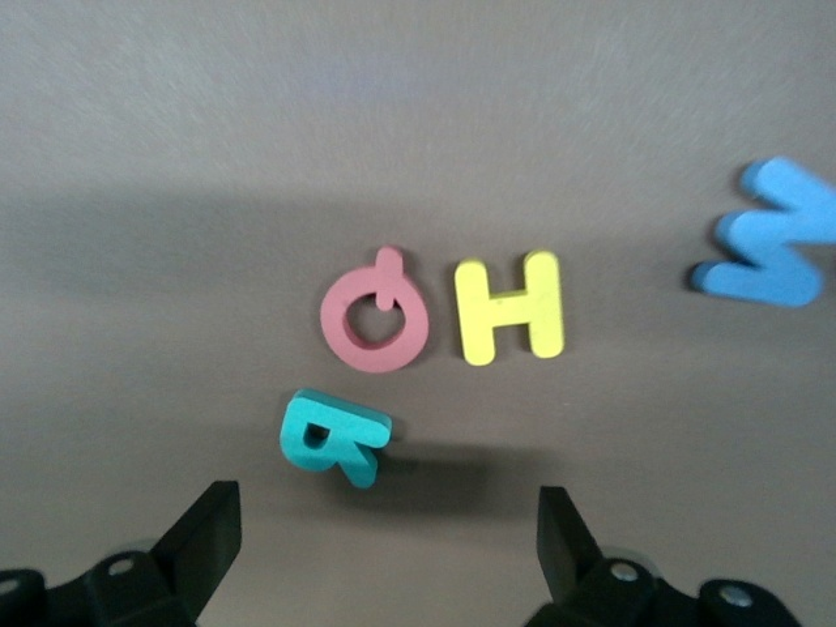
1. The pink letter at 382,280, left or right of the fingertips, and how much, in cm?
0.1 cm to the left
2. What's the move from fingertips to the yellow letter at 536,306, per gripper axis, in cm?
4.3 cm to the right, 6.7 cm up, 1.5 cm back
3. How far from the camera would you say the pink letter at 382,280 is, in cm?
14.5 cm
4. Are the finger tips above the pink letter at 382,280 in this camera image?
no
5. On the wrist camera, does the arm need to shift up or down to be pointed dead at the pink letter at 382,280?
up
